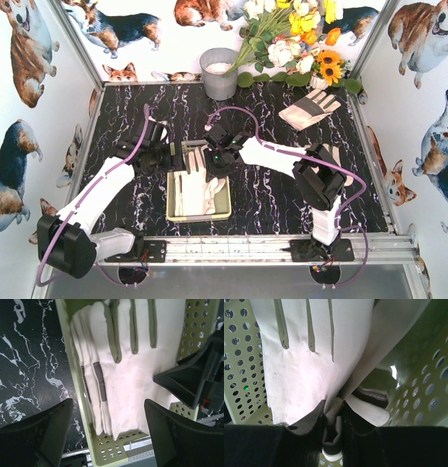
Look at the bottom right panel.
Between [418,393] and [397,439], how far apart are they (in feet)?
0.334

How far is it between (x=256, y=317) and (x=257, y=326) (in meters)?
0.035

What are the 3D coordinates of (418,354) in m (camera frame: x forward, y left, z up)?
(0.134, -0.081, 0.030)

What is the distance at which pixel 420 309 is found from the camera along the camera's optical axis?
0.094 meters

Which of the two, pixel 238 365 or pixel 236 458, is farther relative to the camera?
pixel 238 365

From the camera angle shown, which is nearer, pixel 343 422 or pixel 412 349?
pixel 343 422

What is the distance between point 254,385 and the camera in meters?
0.212

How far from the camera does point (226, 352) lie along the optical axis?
0.510 feet

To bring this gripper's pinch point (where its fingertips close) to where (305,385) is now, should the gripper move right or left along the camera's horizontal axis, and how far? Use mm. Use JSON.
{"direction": "left", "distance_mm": 36}

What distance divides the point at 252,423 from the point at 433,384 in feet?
0.884

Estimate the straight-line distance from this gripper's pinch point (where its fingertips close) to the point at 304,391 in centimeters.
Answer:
4.8

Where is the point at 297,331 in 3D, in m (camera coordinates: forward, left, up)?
(0.133, 0.038, 0.051)

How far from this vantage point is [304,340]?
0.440 ft

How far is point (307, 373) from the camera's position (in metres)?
0.159

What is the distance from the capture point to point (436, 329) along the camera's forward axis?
0.118 metres

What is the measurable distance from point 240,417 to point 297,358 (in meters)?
0.162

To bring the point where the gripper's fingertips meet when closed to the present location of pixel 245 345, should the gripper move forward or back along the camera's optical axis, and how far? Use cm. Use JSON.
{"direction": "forward", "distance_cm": 1.9}

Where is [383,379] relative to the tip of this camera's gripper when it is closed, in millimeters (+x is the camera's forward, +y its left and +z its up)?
(10, -58, 26)

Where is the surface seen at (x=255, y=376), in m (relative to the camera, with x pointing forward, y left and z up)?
(0.206, 0.122, 0.012)

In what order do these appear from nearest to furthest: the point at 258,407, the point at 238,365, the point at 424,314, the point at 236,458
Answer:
1. the point at 236,458
2. the point at 424,314
3. the point at 238,365
4. the point at 258,407

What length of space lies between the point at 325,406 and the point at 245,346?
0.438 ft

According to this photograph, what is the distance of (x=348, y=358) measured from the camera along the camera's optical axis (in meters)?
0.112

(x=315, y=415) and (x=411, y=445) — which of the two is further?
(x=315, y=415)

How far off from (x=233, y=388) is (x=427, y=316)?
9.43 inches

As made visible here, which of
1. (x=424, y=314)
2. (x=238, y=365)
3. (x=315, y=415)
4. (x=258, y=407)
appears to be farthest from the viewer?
(x=258, y=407)

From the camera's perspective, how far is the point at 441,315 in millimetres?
113

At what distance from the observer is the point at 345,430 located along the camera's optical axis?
0.068m
